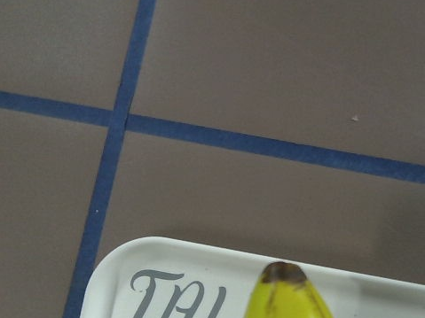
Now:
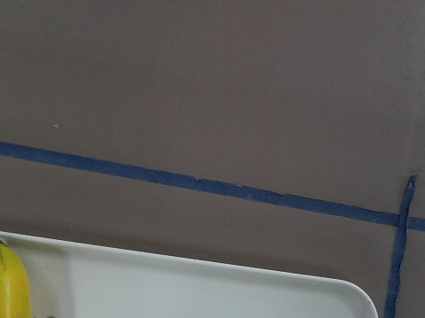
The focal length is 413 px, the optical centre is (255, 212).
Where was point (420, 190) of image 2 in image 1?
out of view
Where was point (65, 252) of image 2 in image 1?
[381, 295]
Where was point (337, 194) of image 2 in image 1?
out of view
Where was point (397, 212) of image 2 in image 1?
out of view
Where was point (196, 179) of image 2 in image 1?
out of view
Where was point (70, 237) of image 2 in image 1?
[384, 274]
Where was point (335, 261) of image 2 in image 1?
out of view
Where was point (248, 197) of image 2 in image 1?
out of view
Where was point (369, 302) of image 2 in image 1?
out of view
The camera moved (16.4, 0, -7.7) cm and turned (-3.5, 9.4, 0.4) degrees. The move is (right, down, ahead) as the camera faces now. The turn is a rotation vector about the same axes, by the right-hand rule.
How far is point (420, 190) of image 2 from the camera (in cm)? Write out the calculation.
In image 1: out of view, so can't triangulate
Depth ≈ 33.5 cm
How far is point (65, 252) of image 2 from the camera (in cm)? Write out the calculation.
In image 1: (381, 295)
Lens distortion: small
Without the rotation = (381, 295) rotated by (3.5, -9.4, -0.4) degrees = (309, 266)
Disparity in x = 309 - 65 = 244 px
Pixels from centre = 309 - 255 = 54 px
Depth = (focal length × move right - pixels from centre × move ahead) / disparity = (413 × 16.4 - 54 × (-7.7)) / 244 = (6773.2 - (-415.8)) / 244 = 7189 / 244 = 29.5 cm
